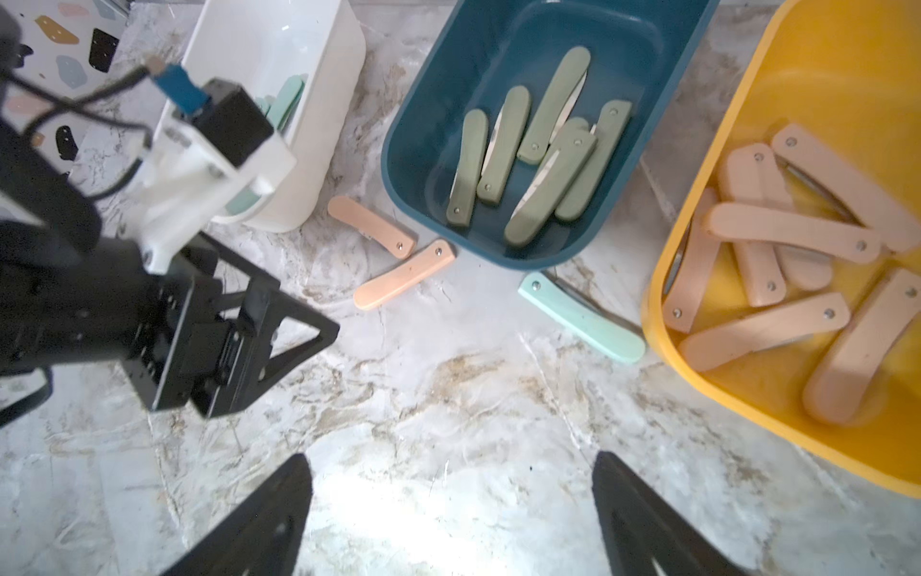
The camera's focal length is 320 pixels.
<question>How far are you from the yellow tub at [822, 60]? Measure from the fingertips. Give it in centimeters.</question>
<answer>Looks like 33.7 centimeters.</answer>
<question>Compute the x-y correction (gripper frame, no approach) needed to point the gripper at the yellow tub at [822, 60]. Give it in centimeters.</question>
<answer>Shift 24.7 centimeters to the right and 11.8 centimeters up.</answer>
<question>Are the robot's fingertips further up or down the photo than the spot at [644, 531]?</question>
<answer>In the photo, the robot's fingertips appear further up.</answer>
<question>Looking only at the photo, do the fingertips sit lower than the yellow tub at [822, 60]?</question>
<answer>Yes.</answer>
